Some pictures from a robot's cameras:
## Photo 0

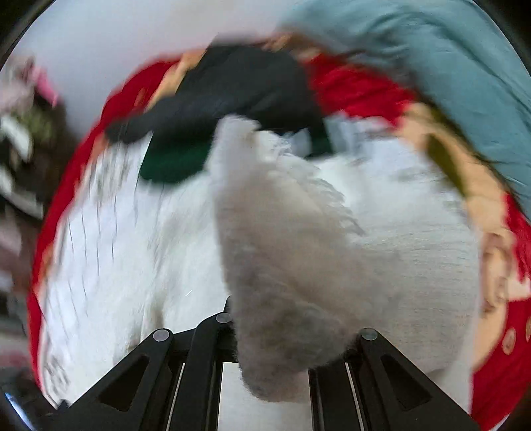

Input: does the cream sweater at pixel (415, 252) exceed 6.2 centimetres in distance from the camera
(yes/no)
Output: Yes.
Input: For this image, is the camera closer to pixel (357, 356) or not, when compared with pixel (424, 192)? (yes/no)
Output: Yes.
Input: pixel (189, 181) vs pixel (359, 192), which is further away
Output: pixel (189, 181)
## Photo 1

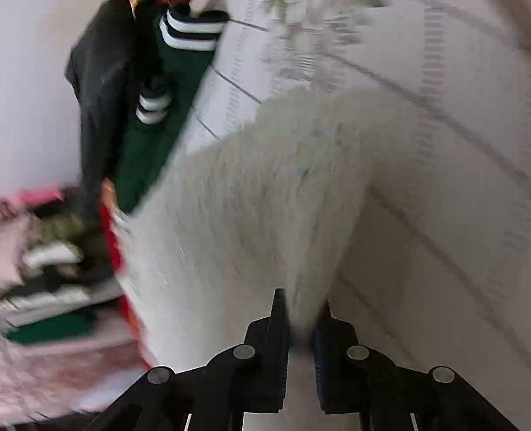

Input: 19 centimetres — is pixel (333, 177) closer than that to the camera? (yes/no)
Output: Yes.
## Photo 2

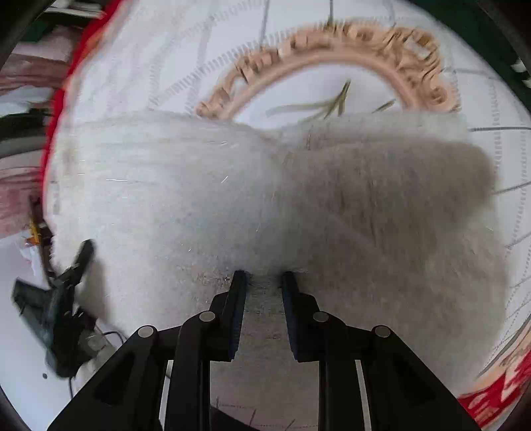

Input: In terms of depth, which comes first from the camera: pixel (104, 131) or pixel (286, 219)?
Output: pixel (286, 219)
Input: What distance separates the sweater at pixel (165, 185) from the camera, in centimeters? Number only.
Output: 13.0
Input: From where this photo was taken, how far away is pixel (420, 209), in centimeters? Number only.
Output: 9.0
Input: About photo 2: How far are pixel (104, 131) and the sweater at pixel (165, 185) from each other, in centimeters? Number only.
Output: 10.9
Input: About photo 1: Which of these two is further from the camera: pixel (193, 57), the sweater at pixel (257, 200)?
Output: pixel (193, 57)
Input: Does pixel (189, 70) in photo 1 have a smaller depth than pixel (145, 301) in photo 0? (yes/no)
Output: No.
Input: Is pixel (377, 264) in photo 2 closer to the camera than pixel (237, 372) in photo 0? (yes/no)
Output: Yes.
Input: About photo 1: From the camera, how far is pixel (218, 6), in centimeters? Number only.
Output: 18.9
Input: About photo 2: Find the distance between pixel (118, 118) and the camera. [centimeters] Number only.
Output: 13.3
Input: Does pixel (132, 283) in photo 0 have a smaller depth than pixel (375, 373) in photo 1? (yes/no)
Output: No.
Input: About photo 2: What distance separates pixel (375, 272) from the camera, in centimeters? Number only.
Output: 9.7
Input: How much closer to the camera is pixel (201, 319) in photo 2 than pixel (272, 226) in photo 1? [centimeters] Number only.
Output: 8.5
